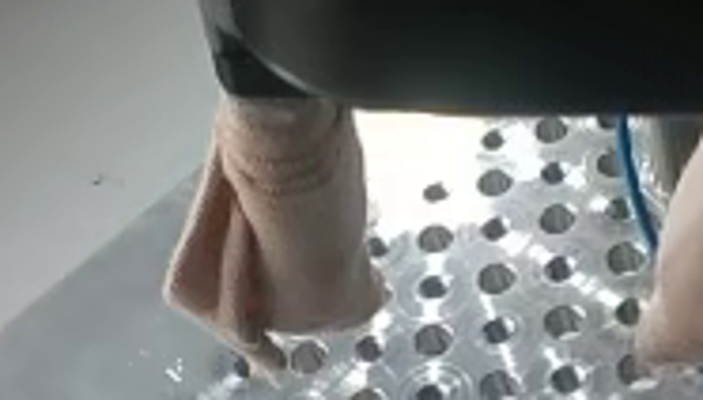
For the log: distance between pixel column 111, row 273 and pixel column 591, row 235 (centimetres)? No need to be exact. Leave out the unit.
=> 12
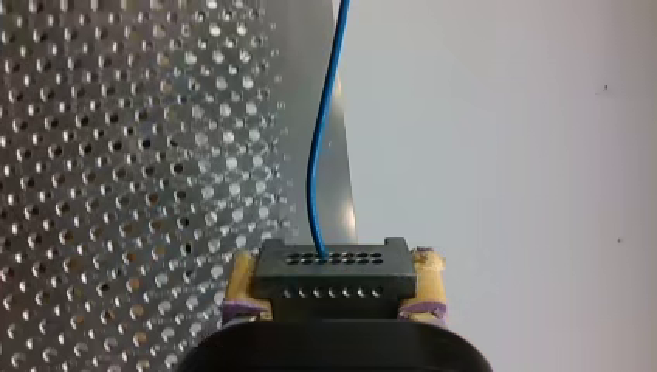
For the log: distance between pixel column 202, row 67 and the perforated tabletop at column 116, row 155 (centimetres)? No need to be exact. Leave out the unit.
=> 9
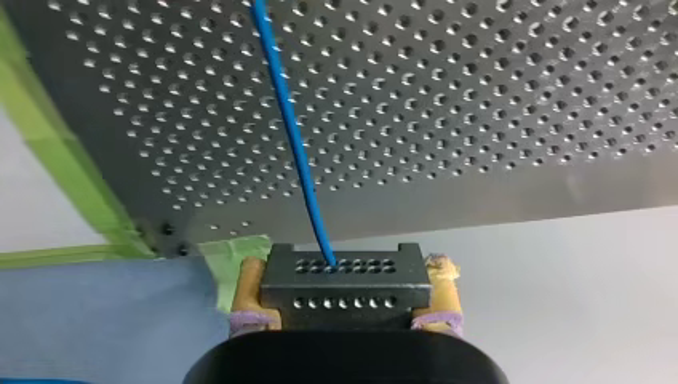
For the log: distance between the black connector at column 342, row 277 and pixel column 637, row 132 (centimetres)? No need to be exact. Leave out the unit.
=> 32
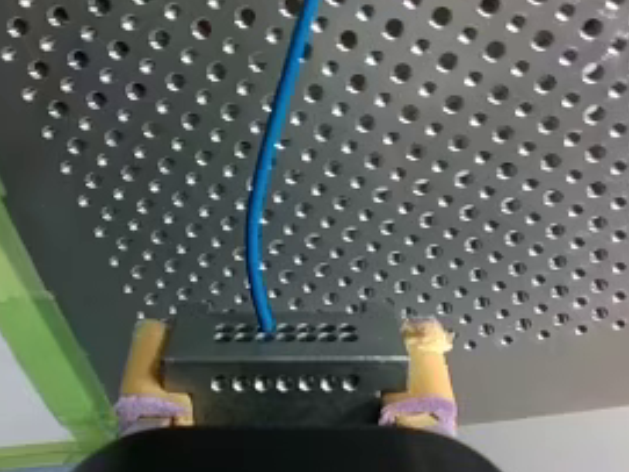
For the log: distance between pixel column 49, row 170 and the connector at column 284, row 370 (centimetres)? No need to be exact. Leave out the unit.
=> 27
